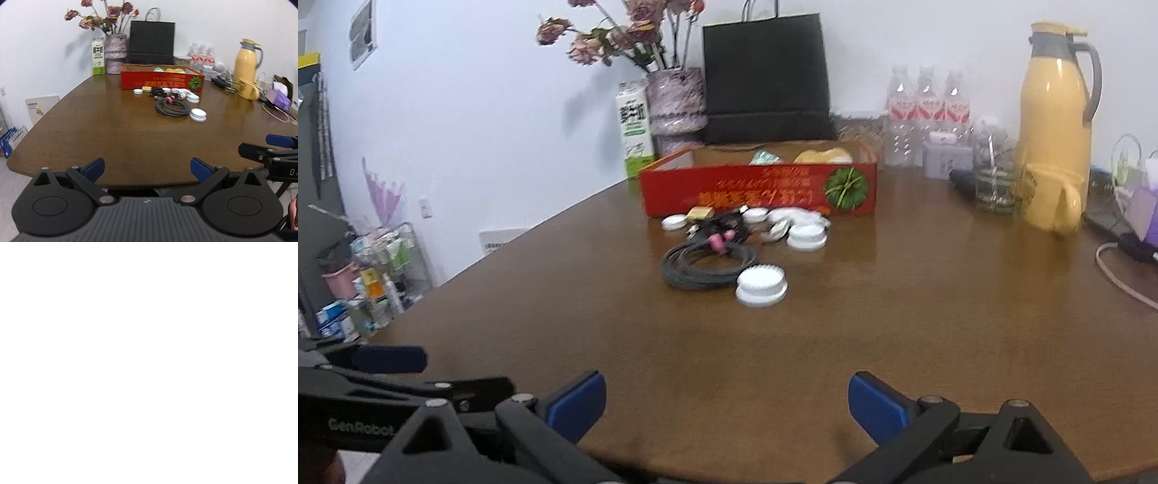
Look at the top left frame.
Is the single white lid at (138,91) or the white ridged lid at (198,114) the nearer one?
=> the white ridged lid
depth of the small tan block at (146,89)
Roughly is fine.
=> about 484mm
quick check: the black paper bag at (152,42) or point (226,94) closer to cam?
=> point (226,94)
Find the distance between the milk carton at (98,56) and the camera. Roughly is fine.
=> about 715mm
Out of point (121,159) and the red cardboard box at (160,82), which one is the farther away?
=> the red cardboard box at (160,82)
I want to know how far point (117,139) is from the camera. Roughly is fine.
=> about 260mm
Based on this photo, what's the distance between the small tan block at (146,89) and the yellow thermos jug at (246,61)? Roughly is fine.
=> about 579mm
